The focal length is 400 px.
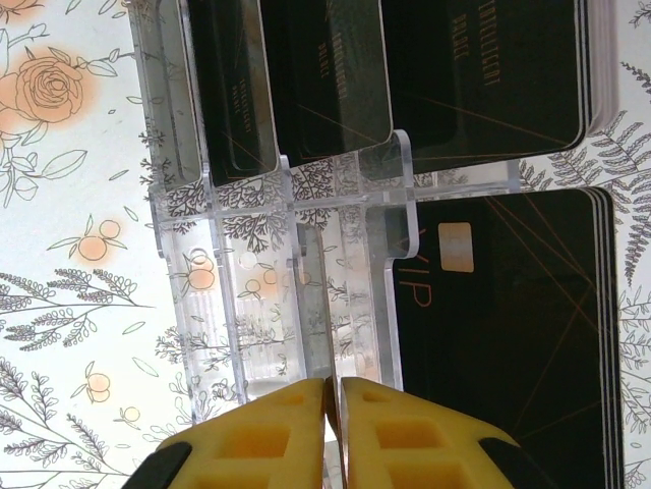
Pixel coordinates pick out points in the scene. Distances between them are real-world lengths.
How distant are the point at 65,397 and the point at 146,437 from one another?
1.57 inches

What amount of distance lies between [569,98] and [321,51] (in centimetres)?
6.1

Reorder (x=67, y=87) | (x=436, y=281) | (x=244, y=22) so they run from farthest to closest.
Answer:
(x=67, y=87) → (x=244, y=22) → (x=436, y=281)

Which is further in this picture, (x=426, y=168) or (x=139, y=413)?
(x=139, y=413)

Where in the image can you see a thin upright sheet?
(314,307)

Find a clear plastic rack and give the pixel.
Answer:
(346,204)

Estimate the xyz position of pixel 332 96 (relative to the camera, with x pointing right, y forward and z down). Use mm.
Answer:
(1, 100, -37)

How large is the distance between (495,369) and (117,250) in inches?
6.11

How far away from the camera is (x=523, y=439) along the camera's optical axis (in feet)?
0.27

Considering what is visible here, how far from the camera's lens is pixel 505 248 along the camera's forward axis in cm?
7.8

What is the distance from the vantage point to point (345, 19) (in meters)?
0.09

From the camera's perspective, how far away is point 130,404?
177mm

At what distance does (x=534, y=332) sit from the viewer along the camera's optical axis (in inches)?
3.00

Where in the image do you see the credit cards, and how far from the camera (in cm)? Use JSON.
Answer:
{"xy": [489, 71], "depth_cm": 7.3}

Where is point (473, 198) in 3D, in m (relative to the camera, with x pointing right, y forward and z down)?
(0.030, 0.083, -0.010)

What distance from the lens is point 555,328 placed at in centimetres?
7.3

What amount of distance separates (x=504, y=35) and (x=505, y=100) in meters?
0.01

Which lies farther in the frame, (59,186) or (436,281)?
(59,186)

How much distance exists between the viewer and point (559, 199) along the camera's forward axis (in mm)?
69

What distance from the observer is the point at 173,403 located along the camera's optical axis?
179mm
